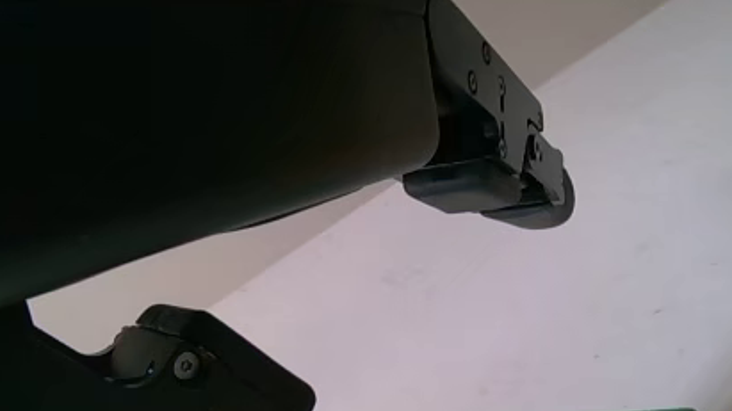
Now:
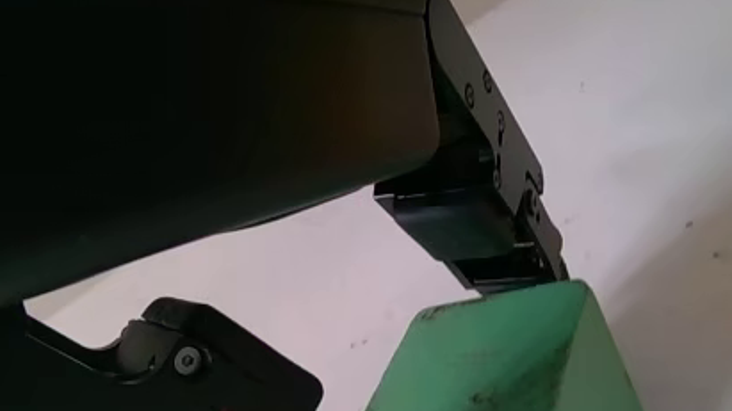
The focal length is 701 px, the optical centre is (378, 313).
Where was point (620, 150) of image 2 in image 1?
[713, 243]
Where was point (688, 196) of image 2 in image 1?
out of view
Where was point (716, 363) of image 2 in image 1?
out of view
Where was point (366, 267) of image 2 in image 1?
[463, 343]
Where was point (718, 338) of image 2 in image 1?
out of view
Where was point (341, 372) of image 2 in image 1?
out of view
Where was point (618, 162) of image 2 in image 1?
[712, 257]
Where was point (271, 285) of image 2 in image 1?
[370, 352]
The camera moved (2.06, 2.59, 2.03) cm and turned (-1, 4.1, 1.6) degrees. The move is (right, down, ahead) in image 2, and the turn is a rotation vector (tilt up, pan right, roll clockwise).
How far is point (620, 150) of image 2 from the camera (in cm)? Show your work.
Match in image 1: (713, 243)
Lens distortion: small
Corrected for the turn = (713, 243) rotated by (1, -4.1, -1.6) degrees = (652, 225)
Parallax in y = 225 - 150 = 75 px
Pixels from centre = 225 - 313 = -88 px
Depth = (focal length × move down - pixels from centre × move ahead) / parallax = (701 × 2.59 - (-88) × 2.03) / 75 = (1815.59 - (-178.64)) / 75 = 1994.23 / 75 = 26.6 cm
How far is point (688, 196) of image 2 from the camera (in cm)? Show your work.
Match in image 1: out of view, so can't triangulate
Estimated depth ≈ 22.5 cm
